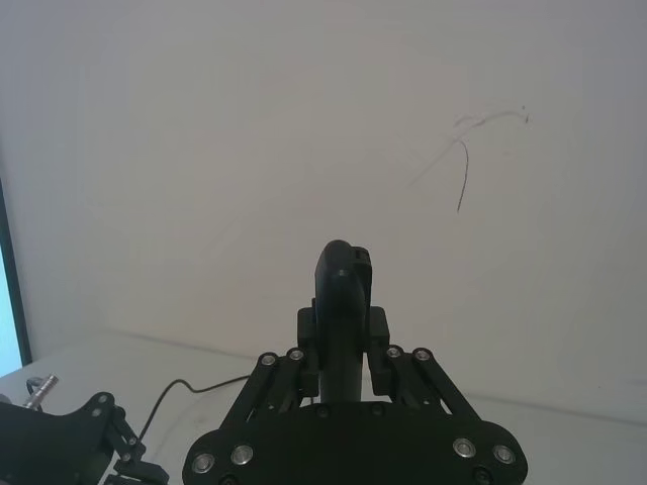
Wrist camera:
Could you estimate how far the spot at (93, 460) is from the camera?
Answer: roughly 10.9 inches
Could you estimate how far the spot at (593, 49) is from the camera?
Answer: roughly 20.6 inches
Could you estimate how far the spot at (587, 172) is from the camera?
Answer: roughly 22.0 inches
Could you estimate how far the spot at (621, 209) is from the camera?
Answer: roughly 21.9 inches
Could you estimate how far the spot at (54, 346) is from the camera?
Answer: roughly 39.1 inches
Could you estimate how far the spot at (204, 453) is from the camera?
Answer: roughly 3.9 inches
